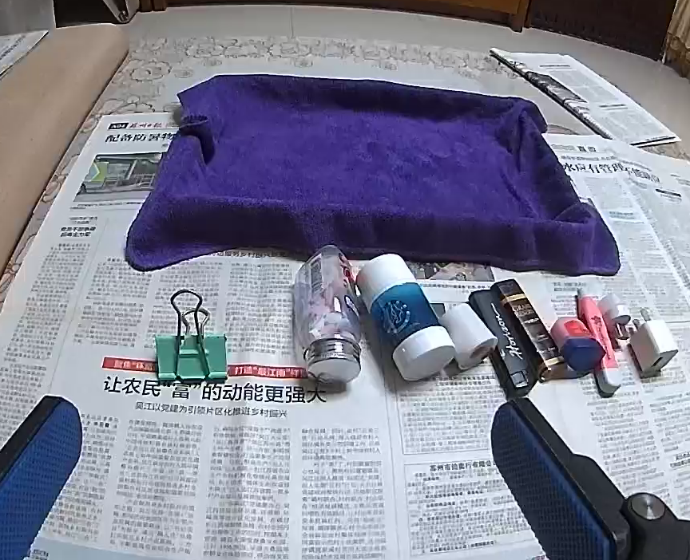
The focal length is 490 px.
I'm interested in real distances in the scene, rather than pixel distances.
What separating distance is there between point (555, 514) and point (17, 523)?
0.10 m

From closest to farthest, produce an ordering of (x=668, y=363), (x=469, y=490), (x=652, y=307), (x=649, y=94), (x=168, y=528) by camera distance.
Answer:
(x=168, y=528) → (x=469, y=490) → (x=668, y=363) → (x=652, y=307) → (x=649, y=94)

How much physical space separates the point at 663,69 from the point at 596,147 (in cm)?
255.3

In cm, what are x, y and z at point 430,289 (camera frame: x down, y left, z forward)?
(0.7, -5.9, 34.0)

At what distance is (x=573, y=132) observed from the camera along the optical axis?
53.8 cm

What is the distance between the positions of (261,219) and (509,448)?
10.19 inches

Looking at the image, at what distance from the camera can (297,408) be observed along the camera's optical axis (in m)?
0.27

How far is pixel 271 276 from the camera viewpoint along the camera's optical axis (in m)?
0.33

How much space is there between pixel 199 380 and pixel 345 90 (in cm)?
33.1

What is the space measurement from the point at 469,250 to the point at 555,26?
7.976 ft

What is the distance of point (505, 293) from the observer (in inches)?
13.12

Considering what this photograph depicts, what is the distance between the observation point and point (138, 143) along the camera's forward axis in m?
0.42

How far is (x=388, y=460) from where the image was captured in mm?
255

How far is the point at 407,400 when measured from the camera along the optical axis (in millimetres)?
282

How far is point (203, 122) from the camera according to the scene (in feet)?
1.23

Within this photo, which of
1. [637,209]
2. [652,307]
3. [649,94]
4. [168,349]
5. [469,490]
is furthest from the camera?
[649,94]

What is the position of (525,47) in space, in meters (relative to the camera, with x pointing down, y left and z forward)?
(-1.026, -0.837, 1.933)

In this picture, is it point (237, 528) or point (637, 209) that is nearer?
point (237, 528)

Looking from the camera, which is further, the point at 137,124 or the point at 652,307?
the point at 137,124

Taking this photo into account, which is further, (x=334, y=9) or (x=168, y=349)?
(x=334, y=9)

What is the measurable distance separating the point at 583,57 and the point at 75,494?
8.286ft

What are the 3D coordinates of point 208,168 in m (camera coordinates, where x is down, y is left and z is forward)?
(-0.095, 0.115, 0.399)

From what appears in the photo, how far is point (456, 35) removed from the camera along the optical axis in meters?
1.90
